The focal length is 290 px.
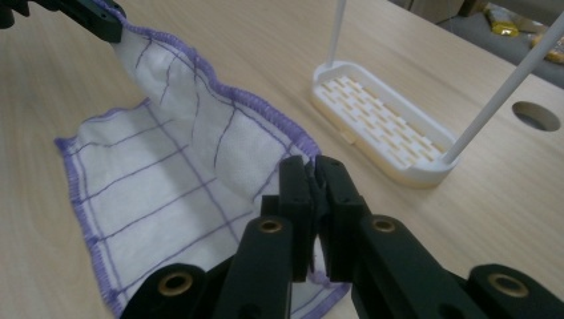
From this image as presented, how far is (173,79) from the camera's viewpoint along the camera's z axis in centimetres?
19.7

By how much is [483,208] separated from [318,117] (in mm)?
167

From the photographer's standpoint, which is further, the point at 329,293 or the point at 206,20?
the point at 206,20

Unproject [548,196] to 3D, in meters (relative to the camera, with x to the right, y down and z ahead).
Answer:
(0.237, 0.033, 0.255)

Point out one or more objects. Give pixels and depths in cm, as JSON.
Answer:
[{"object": "rack", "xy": [385, 125], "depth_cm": 28.1}, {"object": "cloth", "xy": [172, 173], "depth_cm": 24.5}]

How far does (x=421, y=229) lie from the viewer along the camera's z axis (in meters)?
0.227

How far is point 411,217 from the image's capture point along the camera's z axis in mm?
233

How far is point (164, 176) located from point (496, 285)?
23.5 cm

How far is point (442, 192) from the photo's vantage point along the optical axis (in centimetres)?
25.0

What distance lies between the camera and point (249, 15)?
429 millimetres

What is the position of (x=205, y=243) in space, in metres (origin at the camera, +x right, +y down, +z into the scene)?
(-0.055, 0.061, 0.209)

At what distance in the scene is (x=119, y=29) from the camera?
0.705ft

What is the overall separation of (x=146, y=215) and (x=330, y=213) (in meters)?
0.185

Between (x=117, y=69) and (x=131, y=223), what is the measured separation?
0.667ft

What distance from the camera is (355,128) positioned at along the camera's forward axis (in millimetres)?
272

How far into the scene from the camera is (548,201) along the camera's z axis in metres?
0.252

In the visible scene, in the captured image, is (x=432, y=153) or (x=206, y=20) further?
(x=206, y=20)
